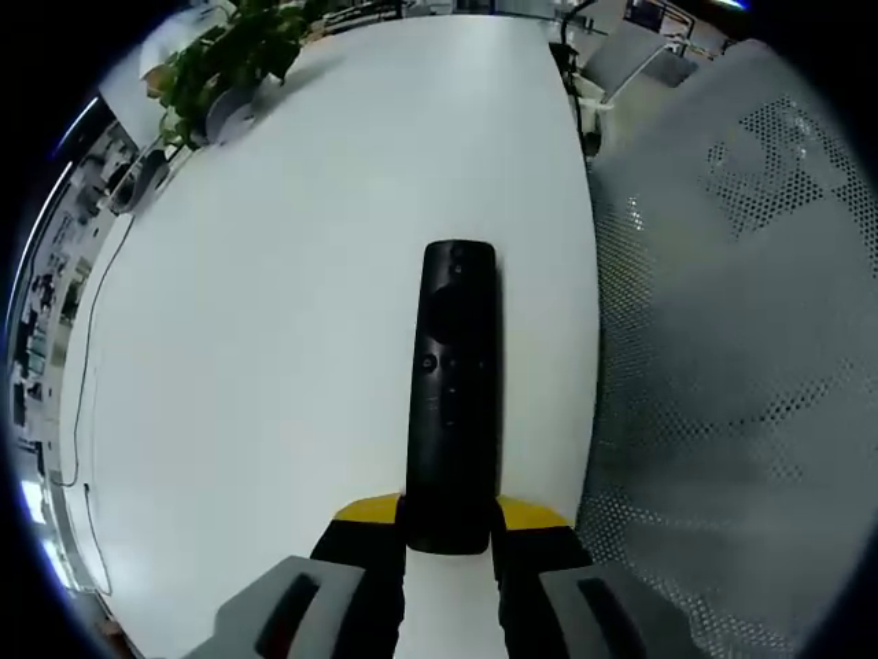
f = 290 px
Operator: is the black remote control at column 446, row 508 thinner than 0.6 in across
(Y/N)
Robot: N
Operator: Estimate the distance from the camera to the black remote control at column 446, row 508. (Unit: inches) Round it. Number only.
Robot: 4
